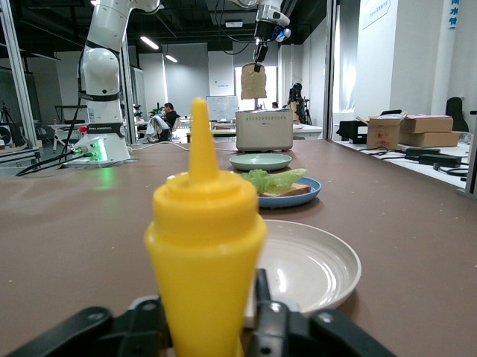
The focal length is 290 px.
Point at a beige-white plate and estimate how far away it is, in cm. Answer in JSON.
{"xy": [314, 269], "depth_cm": 30.9}
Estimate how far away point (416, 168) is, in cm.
89.5
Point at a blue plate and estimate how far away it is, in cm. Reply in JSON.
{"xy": [265, 202], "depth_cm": 51.2}
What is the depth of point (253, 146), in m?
1.259
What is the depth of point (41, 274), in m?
0.323
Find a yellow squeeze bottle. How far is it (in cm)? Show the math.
Pixel: (204, 238)
Edges: (154, 221), (263, 242)
Apparent span = sqrt((263 - 154)^2 + (242 - 221)^2) = 111 px
Real span ≈ 3.5 cm
Distance from the camera = focal length * real span / apparent span = 290 * 3.5 / 111 = 9.1 cm
